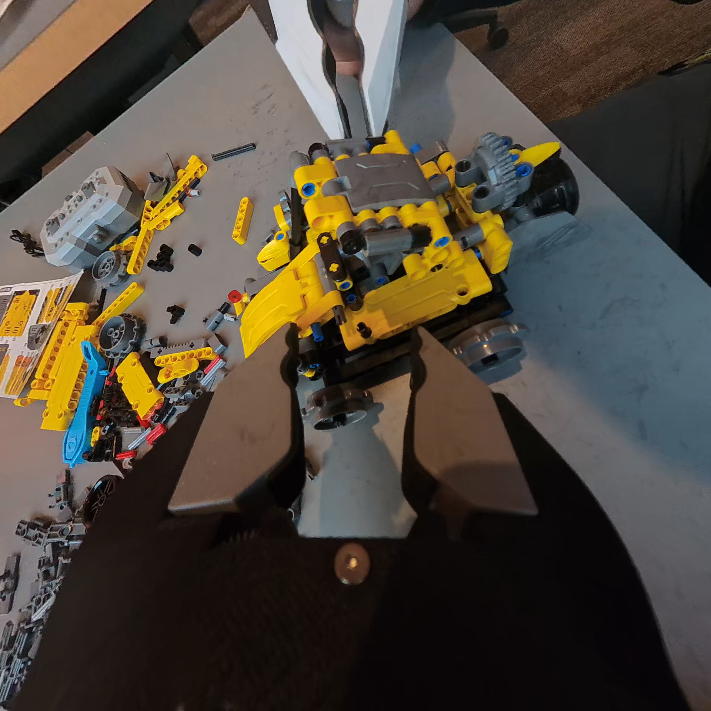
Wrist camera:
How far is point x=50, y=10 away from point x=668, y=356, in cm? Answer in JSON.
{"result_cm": 60.7}
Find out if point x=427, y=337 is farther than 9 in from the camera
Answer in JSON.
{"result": false}
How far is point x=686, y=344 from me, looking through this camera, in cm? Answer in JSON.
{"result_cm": 13.5}
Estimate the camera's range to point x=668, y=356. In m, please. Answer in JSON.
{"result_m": 0.136}
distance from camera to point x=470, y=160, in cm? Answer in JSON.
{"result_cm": 11.9}
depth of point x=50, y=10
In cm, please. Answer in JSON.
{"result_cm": 30.9}
